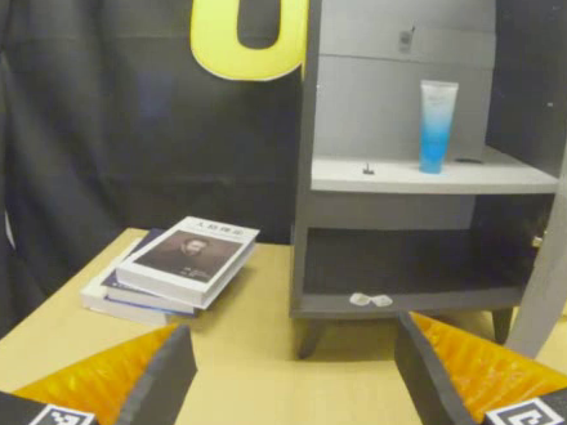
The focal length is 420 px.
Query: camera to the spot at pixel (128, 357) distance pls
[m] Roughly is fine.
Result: ~0.13m
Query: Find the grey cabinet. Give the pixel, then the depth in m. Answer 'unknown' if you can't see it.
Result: (315, 45), 0.43m
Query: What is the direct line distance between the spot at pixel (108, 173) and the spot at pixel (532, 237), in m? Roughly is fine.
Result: ~0.97m
